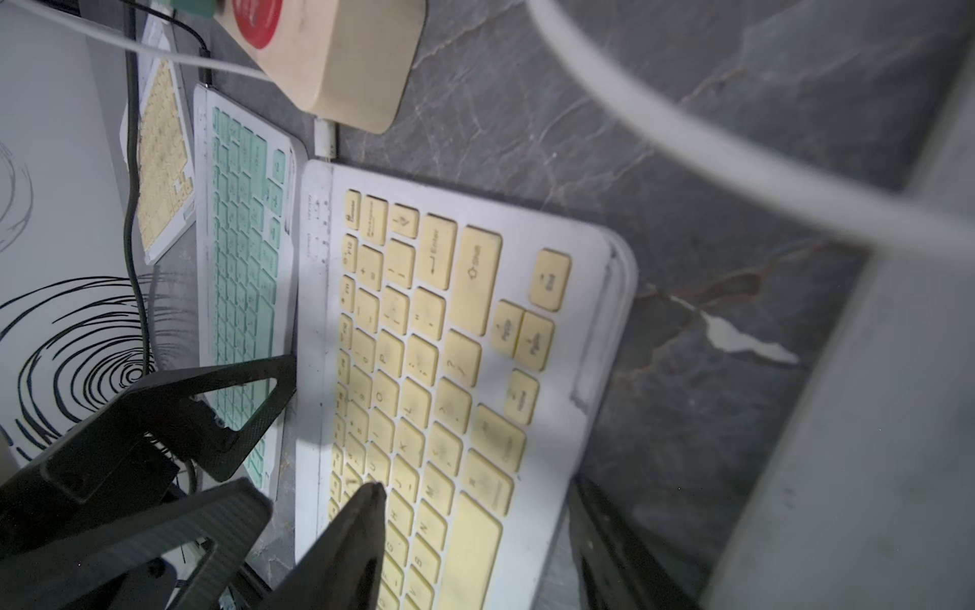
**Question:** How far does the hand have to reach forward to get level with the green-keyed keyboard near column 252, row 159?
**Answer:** Approximately 138 millimetres.

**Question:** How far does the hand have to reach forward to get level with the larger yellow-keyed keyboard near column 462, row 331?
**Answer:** Approximately 32 millimetres.

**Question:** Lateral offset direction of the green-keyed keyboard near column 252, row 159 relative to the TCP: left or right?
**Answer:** Left.

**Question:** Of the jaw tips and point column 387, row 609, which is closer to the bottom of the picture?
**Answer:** Point column 387, row 609.

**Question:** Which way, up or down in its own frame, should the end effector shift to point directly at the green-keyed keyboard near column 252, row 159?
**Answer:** Up.

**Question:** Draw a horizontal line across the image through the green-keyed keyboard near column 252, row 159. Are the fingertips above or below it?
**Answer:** Below.

